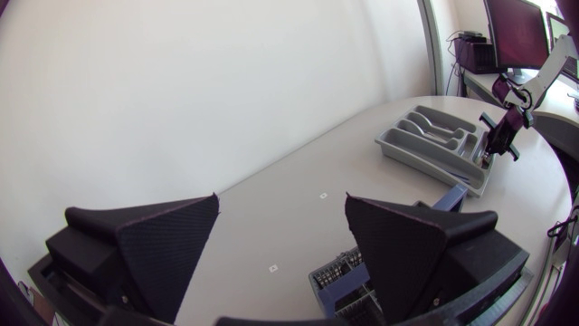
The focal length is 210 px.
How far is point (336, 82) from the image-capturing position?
77.3 centimetres

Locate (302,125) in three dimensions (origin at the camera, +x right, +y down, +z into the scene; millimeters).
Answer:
(81, -84, 769)

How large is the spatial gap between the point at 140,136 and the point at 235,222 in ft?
1.309

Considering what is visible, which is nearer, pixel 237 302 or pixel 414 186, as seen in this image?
pixel 237 302

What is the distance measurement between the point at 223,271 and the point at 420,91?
135.8 cm

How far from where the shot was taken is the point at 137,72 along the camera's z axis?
18.61 inches

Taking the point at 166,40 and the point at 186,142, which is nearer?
the point at 166,40

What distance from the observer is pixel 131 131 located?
1.696 feet

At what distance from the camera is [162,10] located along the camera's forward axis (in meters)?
0.436

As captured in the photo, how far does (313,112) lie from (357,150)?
23.2 centimetres

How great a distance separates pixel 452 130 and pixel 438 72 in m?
0.366

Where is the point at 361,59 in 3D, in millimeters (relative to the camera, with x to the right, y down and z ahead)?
(349, -384, 785)

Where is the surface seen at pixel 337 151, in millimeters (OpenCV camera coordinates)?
(193, 13, 679)

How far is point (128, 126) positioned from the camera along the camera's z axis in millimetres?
508

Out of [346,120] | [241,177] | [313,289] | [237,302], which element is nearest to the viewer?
[313,289]

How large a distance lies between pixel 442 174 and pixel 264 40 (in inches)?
25.38

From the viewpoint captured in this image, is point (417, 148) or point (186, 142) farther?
point (186, 142)

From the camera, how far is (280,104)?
2.305 feet

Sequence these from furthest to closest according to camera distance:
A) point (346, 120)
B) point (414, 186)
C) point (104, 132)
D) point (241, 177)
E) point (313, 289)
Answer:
point (346, 120), point (241, 177), point (104, 132), point (414, 186), point (313, 289)

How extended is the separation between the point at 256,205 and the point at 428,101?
2.715ft

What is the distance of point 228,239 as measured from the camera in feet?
1.669

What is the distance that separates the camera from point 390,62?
859 mm

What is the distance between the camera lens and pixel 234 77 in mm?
608
